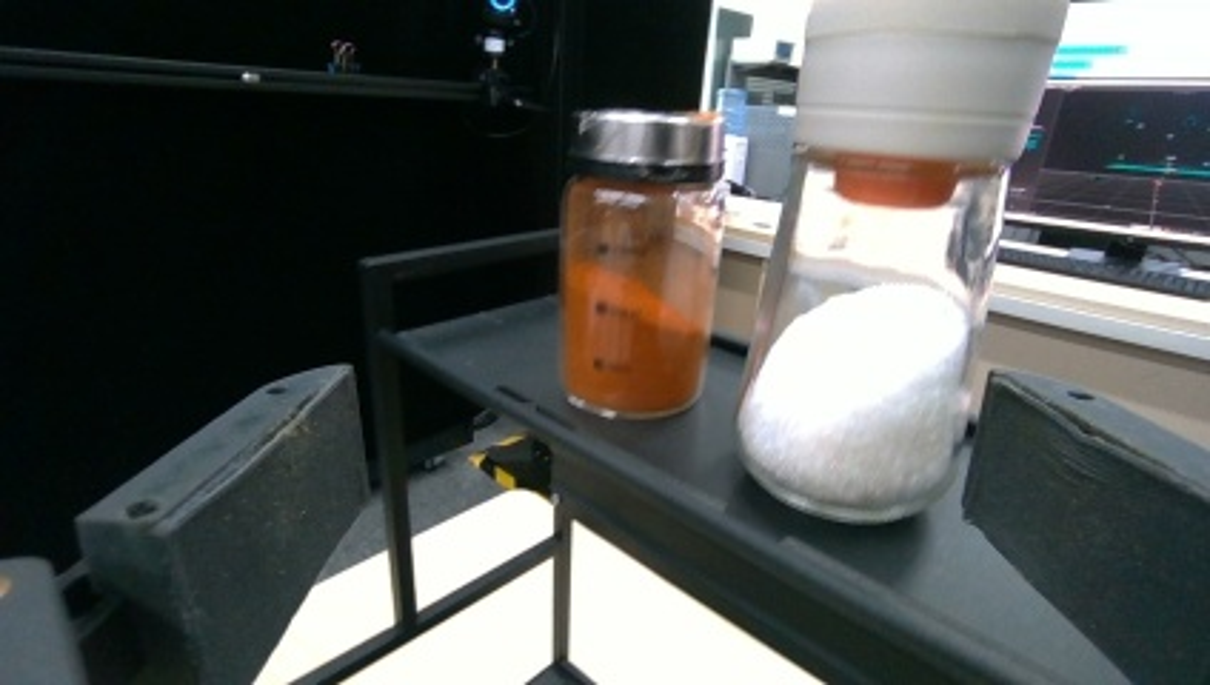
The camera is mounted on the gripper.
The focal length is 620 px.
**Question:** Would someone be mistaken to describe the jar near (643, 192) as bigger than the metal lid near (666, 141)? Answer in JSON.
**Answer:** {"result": "no"}

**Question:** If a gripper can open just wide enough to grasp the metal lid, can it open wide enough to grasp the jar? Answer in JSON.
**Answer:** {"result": "no"}

